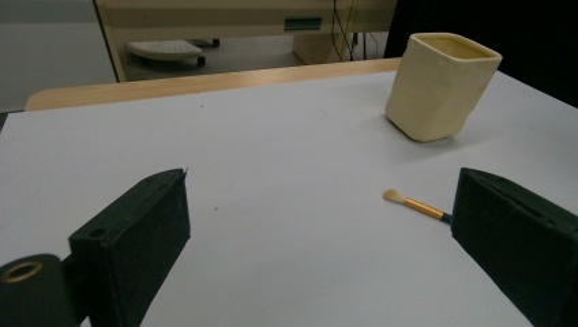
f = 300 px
camera depth of the spot at pixel (470, 290): 220 mm.
camera depth of the spot at pixel (370, 47): 1851 mm.
camera depth of the spot at pixel (371, 30): 1640 mm.
